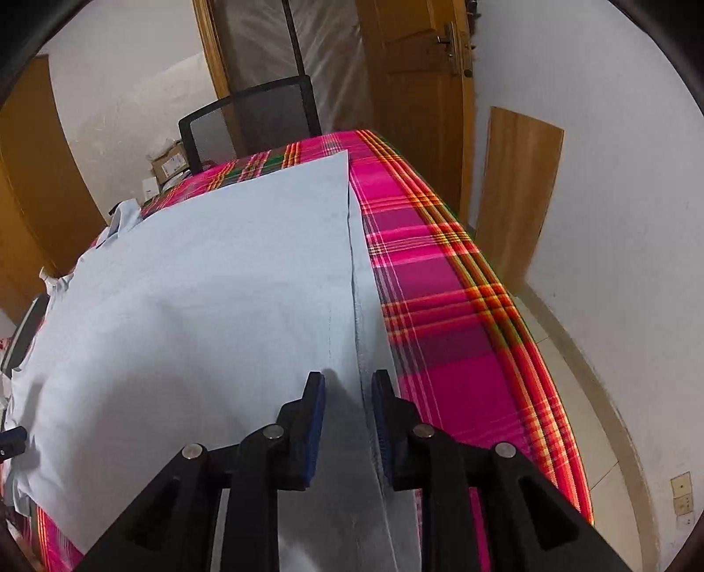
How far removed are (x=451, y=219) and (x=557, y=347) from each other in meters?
0.93

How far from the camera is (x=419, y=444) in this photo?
0.07m

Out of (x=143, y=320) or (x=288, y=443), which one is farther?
(x=143, y=320)

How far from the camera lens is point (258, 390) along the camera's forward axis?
0.13 meters

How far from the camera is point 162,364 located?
14.8 cm

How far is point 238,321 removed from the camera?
164mm

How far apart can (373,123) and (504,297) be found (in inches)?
69.18

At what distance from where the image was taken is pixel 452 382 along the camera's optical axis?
4.78 inches

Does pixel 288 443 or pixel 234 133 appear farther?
pixel 234 133

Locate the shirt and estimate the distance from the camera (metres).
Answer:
(198, 286), 0.195 metres

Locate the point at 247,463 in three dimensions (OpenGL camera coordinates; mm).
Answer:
(-27, -41, -60)

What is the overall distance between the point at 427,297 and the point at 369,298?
0.04 m

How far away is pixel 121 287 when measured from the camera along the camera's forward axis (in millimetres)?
225

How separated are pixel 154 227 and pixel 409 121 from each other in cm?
108.9

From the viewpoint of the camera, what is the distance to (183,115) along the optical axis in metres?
0.89

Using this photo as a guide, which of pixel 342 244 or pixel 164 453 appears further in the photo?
pixel 342 244

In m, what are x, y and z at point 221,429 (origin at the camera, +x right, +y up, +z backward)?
(-0.065, -0.061, -0.116)

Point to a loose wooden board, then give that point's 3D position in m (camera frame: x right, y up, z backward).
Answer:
(519, 188), at (0.589, 0.416, -0.735)

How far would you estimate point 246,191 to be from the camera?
1.021 ft
